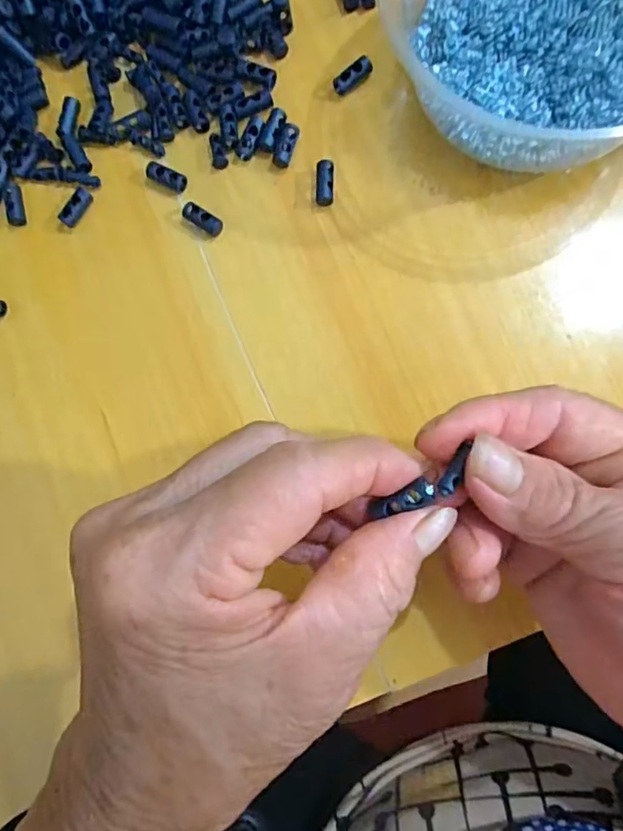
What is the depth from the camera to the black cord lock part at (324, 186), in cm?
24.3
